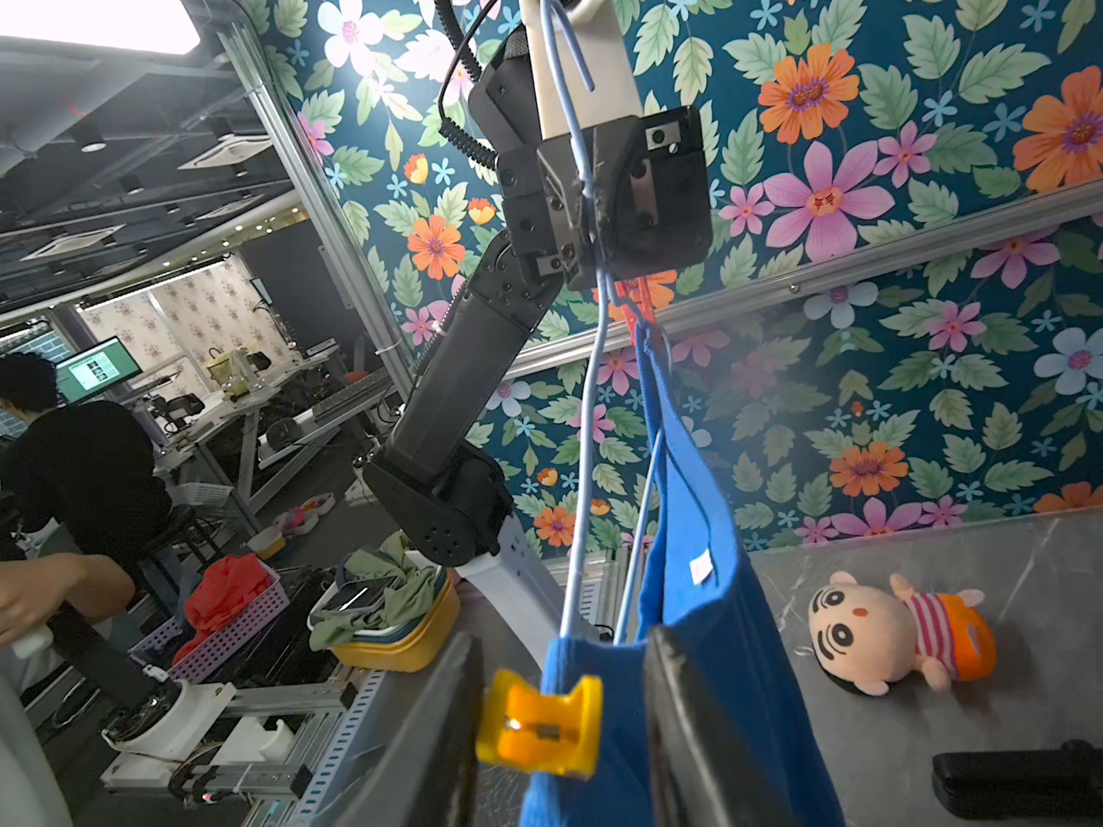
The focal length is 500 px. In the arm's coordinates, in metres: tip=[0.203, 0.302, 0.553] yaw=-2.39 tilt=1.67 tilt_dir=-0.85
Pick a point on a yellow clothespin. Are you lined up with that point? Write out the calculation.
Yellow clothespin: at (539, 732)
Going straight down, the gripper lands: below the picture
Error right in the picture ≈ 0.001 m
Error up in the picture ≈ -0.020 m (as if seen from straight overhead; perspective puts the point's pixel above the landing spot)
Picture right, in the arm's axes = (cos(yaw), sin(yaw)) = (cos(-2.39), sin(-2.39)) = (-0.731, -0.683)
Picture up, in the arm's axes = (-sin(yaw), cos(yaw)) = (0.683, -0.731)
Move = error right × picture right + error up × picture up = 0.001 × (-0.731, -0.683) + (-0.020) × (0.683, -0.731) = (-0.014, 0.014) m
Target = tip + move = (0.203, 0.302) + (-0.014, 0.014) = (0.189, 0.316) m
Length of the move = √((-0.014)² + 0.014²) = 0.01980 m
Lined up (within 0.02 m)? 0.01980 < 0.02, so yes
